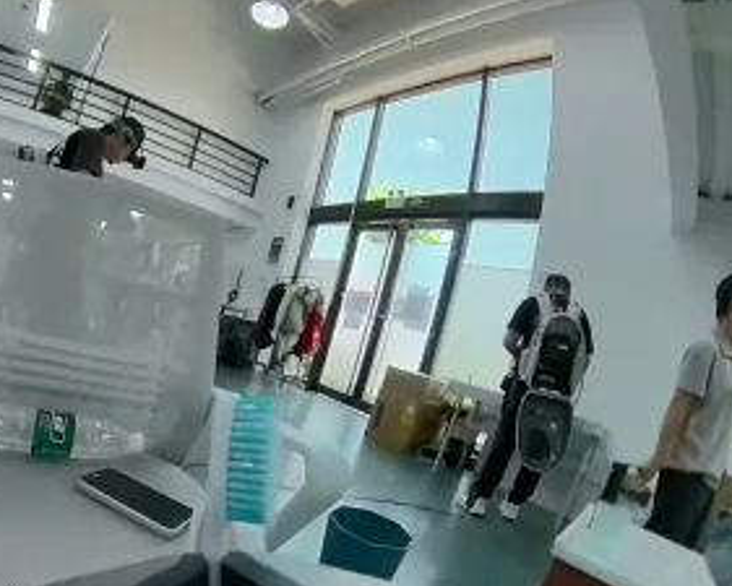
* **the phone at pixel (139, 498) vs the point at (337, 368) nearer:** phone at pixel (139, 498)
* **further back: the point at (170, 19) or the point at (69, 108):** point at (170, 19)
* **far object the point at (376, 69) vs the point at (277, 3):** point at (376, 69)
